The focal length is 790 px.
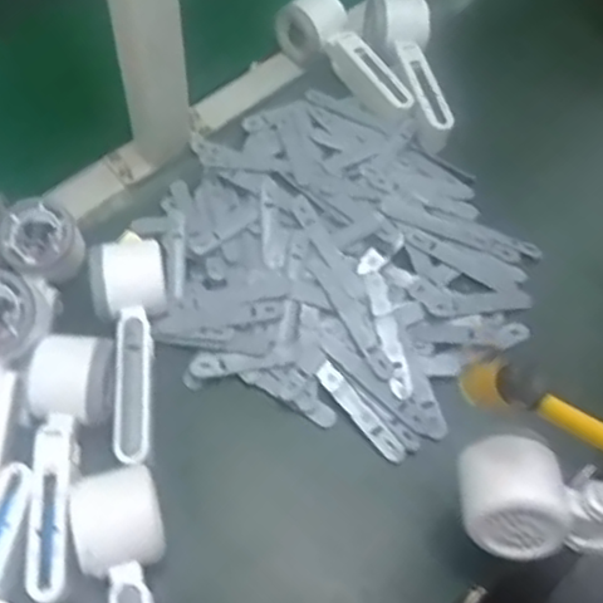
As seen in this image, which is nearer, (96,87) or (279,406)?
(279,406)

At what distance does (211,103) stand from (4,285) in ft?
1.19

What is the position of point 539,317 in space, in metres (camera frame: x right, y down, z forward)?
(0.190, 0.009, 0.675)

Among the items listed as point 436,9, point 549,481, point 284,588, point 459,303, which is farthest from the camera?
point 436,9

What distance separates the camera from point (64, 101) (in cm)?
90.1

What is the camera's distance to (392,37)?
0.73m

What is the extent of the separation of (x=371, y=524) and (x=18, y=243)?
0.32 m

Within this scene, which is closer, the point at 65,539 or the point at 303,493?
the point at 65,539

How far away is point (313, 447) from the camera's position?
0.58 metres

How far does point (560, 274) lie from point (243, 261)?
263mm

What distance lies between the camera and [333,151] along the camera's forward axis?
69.1 cm

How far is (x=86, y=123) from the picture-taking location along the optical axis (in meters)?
0.92

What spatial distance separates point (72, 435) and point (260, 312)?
6.39 inches

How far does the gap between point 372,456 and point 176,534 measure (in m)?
0.14

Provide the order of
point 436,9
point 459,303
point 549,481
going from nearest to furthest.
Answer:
point 549,481 → point 459,303 → point 436,9

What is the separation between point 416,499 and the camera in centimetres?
57.3

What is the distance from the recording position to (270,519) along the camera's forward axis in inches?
22.27

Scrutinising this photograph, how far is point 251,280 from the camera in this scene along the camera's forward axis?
61.9 cm

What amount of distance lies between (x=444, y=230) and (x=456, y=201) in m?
0.04

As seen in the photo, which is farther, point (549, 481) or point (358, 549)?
point (358, 549)

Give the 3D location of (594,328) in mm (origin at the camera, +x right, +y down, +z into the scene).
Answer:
(233, 17, 675)

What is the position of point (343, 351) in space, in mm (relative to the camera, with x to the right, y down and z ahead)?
(29, 33, 598)

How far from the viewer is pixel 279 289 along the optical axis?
61.6 cm
